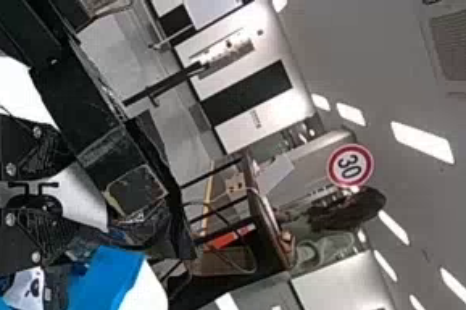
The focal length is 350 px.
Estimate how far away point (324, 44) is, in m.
5.117
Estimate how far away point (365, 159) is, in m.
3.334
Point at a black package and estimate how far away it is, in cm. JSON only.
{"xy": [36, 294], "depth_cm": 39.6}
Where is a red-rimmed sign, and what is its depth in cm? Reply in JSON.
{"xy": [332, 165], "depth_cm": 343.2}
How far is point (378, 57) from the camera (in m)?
3.852
